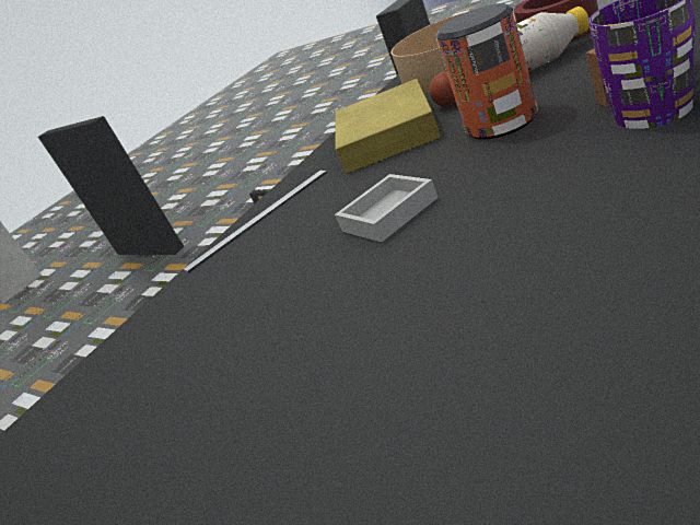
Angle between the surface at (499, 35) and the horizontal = 90 degrees
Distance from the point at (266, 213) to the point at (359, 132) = 13.6 cm
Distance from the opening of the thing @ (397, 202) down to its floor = 1.4 cm
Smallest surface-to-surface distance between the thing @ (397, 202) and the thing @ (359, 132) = 9.0 cm
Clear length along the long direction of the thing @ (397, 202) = 6.3 cm
